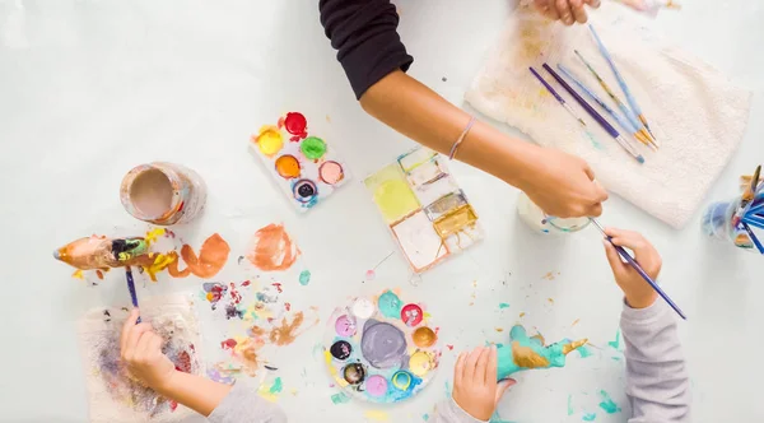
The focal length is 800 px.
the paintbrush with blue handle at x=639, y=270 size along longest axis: 17 cm
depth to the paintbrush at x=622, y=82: 110 cm
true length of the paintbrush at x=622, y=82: 19 cm
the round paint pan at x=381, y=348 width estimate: 16 cm
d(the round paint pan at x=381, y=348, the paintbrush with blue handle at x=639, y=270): 36 cm
